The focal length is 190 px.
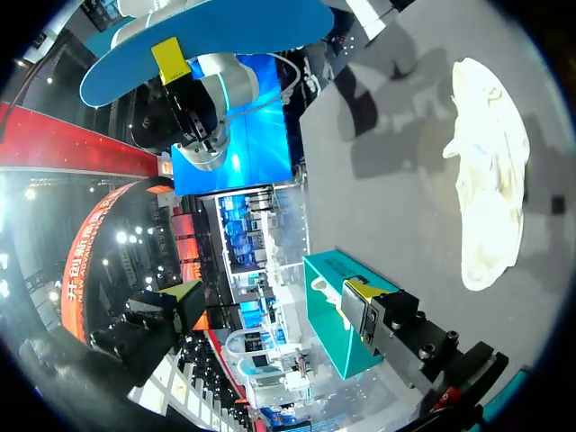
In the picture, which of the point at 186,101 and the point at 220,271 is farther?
the point at 220,271

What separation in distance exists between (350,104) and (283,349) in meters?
6.194

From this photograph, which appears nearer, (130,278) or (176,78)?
(176,78)

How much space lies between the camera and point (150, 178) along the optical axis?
5.243 meters

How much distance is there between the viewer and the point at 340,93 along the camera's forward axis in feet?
1.576

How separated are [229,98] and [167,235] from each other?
727.7 cm

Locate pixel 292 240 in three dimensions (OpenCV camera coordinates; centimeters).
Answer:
(27.8, 63.7, 476.2)

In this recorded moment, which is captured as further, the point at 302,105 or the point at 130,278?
the point at 130,278

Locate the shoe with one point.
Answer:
[490, 172]

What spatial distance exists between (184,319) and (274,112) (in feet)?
8.006

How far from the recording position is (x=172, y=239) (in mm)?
6299

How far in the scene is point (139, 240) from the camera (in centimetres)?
483.8

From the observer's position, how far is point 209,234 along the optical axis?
6.689 m

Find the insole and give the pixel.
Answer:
(208, 37)

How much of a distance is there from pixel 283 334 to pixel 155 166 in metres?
7.046

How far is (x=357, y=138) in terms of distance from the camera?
1.529ft

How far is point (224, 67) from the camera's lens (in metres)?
0.302

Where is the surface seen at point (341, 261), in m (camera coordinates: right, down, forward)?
(0.197, 0.152, 0.597)

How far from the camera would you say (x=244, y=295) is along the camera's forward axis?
6969 millimetres
